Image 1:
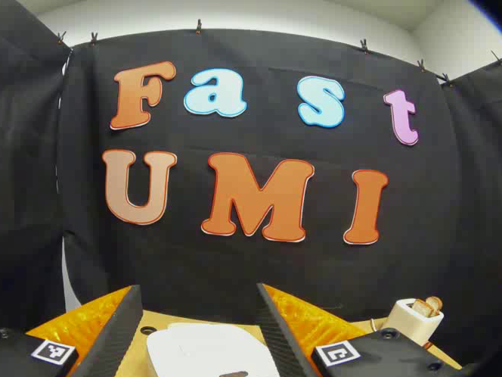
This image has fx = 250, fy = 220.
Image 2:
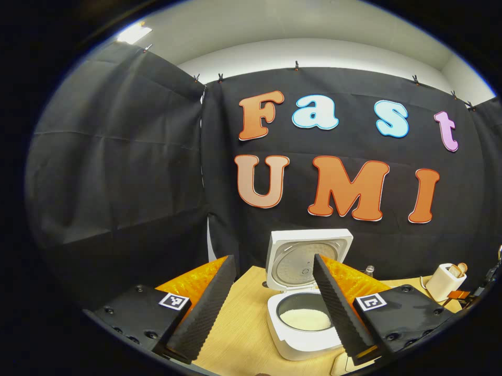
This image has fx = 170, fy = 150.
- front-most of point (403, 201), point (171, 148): point (403, 201)
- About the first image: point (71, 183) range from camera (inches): 31.6
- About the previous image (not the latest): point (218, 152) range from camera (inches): 31.7
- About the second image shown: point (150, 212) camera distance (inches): 25.8
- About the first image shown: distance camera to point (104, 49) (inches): 31.6
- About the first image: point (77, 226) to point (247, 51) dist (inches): 42.9
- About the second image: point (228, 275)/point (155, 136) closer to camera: point (228, 275)
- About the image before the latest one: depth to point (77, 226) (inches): 32.1
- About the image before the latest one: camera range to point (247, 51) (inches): 32.4
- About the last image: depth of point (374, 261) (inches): 23.1
